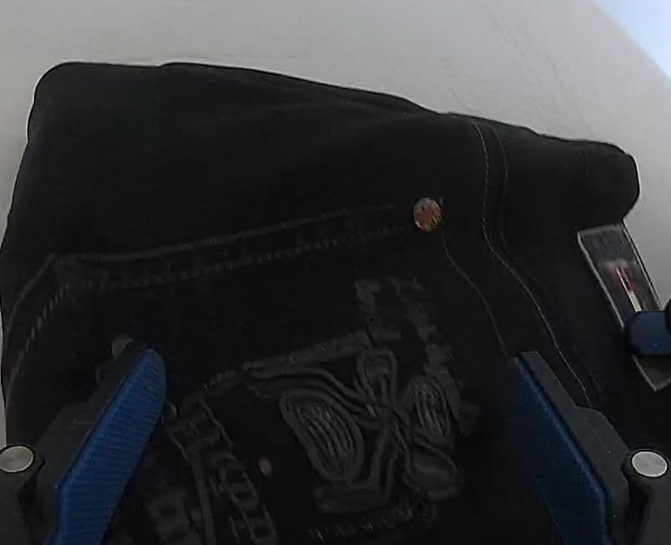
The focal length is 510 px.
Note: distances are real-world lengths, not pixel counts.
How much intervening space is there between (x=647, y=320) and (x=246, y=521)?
0.542 ft

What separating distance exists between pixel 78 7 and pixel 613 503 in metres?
0.371

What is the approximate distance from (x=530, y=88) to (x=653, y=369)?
0.264m

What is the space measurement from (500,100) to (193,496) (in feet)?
1.086

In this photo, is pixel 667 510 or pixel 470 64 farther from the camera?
pixel 470 64

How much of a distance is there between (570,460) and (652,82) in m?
0.548

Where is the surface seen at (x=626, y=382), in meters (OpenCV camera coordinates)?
(0.117, 0.047, 0.183)

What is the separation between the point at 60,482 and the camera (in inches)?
2.79

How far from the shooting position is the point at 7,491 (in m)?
0.066

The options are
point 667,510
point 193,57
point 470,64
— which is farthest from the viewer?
point 470,64

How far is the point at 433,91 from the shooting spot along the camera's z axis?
329 millimetres

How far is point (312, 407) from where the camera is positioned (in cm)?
14.0

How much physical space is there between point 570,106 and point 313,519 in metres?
0.376

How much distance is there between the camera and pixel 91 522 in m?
0.075

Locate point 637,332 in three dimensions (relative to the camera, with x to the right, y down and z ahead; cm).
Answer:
(12.0, 2.6, 18.2)

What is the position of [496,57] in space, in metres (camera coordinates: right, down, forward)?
(0.134, -0.176, 0.390)

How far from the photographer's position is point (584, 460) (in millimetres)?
80

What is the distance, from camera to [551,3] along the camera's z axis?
20.69 inches

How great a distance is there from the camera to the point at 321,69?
306mm

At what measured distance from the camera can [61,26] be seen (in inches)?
10.49

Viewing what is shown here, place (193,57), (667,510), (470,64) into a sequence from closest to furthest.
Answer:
(667,510) → (193,57) → (470,64)
